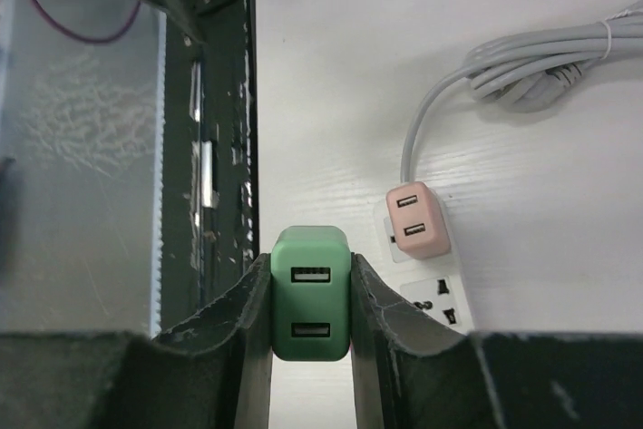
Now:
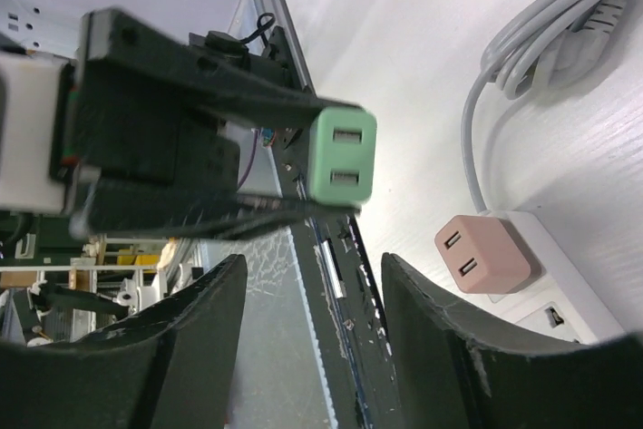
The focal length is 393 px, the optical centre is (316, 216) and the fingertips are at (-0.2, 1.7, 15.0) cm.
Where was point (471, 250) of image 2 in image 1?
[423, 217]
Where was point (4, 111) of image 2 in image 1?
out of view
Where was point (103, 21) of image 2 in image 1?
out of view
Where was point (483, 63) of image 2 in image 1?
[468, 61]
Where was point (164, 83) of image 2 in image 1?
out of view
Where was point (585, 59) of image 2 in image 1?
[542, 99]
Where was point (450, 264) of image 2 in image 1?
[396, 221]
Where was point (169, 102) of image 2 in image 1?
out of view
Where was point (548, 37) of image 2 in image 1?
[536, 68]
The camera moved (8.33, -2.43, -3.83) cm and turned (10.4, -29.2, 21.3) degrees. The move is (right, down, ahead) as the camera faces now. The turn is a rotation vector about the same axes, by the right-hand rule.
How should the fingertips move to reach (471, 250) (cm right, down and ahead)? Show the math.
Same point in image 1: (423, 217)
Lens distortion: small
Corrected for the turn = (423, 217) rotated by (-10.4, 29.2, -21.3) degrees = (703, 202)
Parallax in x = 703 - 471 = 232 px
Pixels from centre = 703 - 316 = 387 px
Depth = (focal length · move right - pixels from centre · move ahead) / parallax = (393 · 8.33 - 387 · (-3.83)) / 232 = (3273.69 - (-1482.21)) / 232 = 4755.9 / 232 = 20.5 cm
Right of the camera = (x - centre x) · depth / focal length = (471 - 316) · 20.5 / 393 = 8.1 cm
Down from the camera = (y - centre y) · depth / focal length = (250 - 216) · 20.5 / 393 = 1.8 cm
Offset = (right, down, depth) - fingertips = (8.1, 1.8, 20.5) - (-0.2, 1.7, 15.0) = (8.3, 0.1, 5.5) cm
Is that point where the fingertips would close? no
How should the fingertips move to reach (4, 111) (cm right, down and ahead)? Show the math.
Same point in image 1: out of view, so can't triangulate
Depth by eye ≈ 13.8 cm
Right of the camera = (x - centre x) · depth / focal length = (4 - 316) · 13.8 / 393 = -11.0 cm
Down from the camera = (y - centre y) · depth / focal length = (111 - 216) · 13.8 / 393 = -3.7 cm
Offset = (right, down, depth) - fingertips = (-11.0, -3.7, 13.8) - (-0.2, 1.7, 15.0) = (-10.8, -5.4, -1.2) cm
Is that point where the fingertips would close? no
